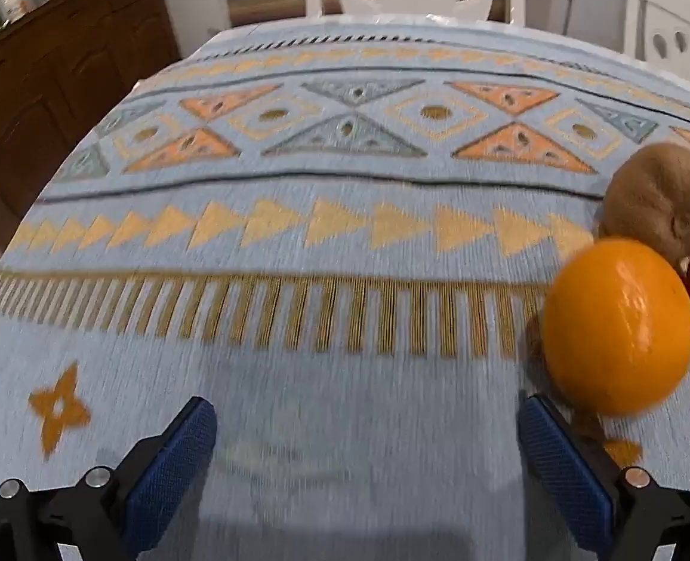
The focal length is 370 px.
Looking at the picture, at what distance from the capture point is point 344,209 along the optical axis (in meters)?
0.16

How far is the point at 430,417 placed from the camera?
0.347ft

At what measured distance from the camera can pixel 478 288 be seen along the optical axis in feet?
0.43

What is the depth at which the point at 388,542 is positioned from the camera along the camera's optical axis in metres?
0.09

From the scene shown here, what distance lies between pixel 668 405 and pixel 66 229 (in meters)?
0.31

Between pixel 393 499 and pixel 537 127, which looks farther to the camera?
pixel 537 127

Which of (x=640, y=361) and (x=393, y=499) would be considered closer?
(x=640, y=361)

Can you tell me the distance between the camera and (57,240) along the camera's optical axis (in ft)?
0.56

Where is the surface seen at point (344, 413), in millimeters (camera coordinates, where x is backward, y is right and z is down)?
(-109, 0, 41)

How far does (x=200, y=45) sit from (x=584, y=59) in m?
1.81

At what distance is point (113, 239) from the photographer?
0.16 m

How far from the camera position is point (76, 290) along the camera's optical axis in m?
0.15

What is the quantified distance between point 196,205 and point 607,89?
0.33 m

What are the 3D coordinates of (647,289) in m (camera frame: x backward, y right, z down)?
(-0.073, 0.080, 0.001)

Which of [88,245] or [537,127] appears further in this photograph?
[537,127]

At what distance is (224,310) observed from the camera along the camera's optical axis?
0.13 meters

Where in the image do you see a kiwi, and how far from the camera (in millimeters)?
(662, 202), 102 millimeters

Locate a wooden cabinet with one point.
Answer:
[42,94]

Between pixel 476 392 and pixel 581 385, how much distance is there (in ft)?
0.12
